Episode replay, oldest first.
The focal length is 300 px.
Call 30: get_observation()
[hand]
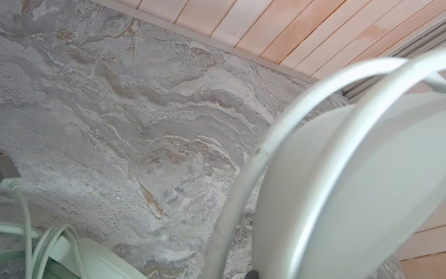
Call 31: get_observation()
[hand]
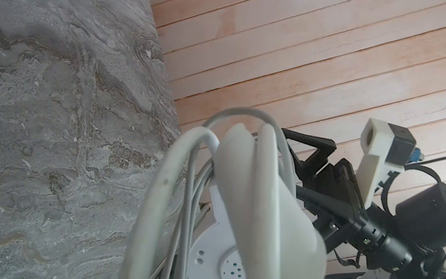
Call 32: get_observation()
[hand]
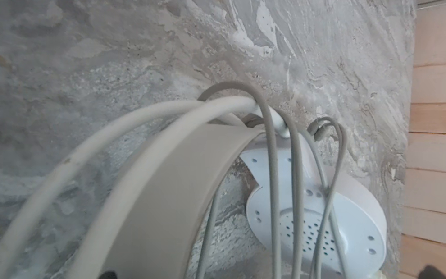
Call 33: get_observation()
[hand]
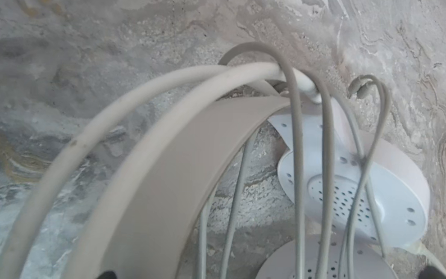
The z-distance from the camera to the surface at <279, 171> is 9 inches.
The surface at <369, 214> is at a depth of 7 inches.
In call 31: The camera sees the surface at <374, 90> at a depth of 28 inches.
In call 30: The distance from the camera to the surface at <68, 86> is 16 inches.
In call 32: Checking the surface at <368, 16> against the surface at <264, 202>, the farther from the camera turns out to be the surface at <368, 16>.
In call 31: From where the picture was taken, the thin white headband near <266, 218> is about 3 inches away.
